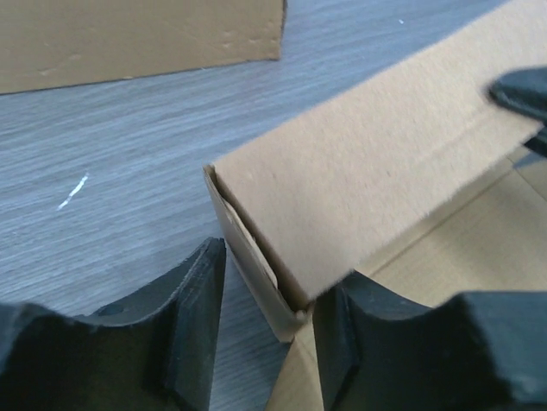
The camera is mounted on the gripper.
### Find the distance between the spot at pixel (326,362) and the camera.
Roughly 3.7in.

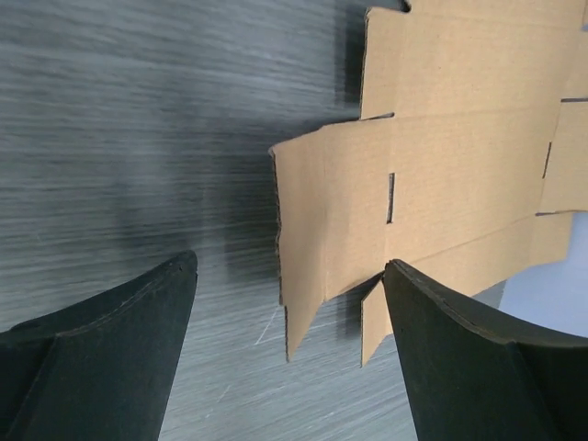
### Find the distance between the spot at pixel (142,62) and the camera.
Roughly 4.9in.

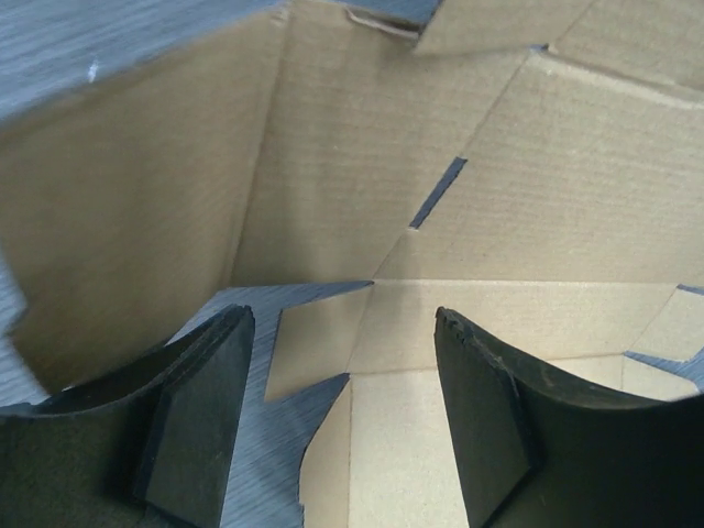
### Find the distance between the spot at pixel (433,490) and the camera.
Roughly 8.6in.

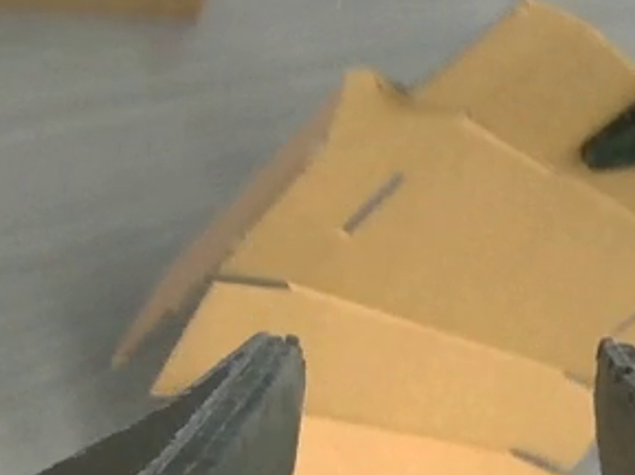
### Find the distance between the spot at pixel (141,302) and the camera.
Roughly 15.1in.

